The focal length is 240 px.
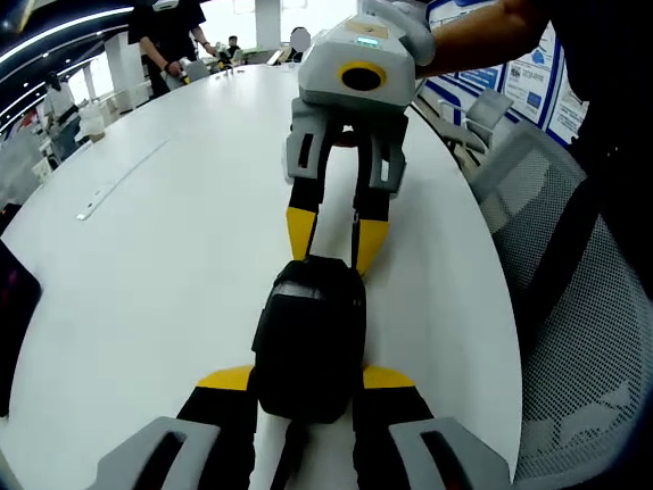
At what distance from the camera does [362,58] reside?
100 mm

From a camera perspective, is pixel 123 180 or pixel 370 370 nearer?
pixel 370 370

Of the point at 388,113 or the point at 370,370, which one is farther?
the point at 388,113

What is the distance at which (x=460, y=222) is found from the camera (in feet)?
0.902

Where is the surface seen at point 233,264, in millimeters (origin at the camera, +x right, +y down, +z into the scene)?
(-85, 17, 208)

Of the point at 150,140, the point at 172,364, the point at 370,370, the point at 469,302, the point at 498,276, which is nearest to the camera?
the point at 370,370

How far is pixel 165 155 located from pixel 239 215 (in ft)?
0.894

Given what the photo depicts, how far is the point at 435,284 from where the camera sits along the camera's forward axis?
0.210 meters

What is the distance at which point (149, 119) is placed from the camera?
551mm

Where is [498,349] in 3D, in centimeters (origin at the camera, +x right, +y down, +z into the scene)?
(16.5, 9.5, 16.7)

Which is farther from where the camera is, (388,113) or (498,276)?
(498,276)

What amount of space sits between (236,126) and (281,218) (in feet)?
1.054

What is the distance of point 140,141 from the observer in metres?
0.424

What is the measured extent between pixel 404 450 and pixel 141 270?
10.26 inches

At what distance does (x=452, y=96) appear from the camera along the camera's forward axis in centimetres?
254.5

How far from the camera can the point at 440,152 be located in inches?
16.20

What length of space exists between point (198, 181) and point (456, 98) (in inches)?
137.30

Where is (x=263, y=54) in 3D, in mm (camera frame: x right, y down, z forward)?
(-1408, -4603, 4245)

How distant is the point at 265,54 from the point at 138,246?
6.221m

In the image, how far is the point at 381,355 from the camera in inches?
6.49

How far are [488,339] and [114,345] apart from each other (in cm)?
34.4

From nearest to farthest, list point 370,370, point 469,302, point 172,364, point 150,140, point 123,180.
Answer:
point 370,370, point 172,364, point 469,302, point 123,180, point 150,140

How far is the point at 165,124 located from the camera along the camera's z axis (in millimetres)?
493
